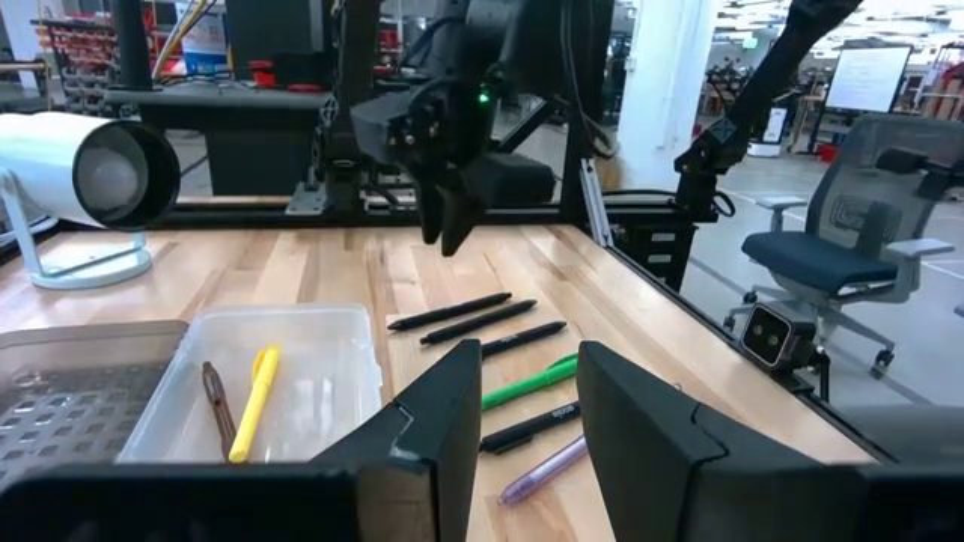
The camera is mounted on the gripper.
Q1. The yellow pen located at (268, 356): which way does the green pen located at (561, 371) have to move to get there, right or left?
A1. left

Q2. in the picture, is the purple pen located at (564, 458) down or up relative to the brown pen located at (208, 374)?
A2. down

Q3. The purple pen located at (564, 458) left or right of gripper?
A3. right

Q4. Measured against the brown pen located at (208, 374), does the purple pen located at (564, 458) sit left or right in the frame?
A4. right

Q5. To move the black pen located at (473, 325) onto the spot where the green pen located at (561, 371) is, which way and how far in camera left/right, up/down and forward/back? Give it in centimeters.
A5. 7.6 cm right, then 3.2 cm down, then 6.5 cm back

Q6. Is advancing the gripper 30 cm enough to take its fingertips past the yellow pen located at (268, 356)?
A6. yes

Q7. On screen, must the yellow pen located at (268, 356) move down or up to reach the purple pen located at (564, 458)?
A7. down

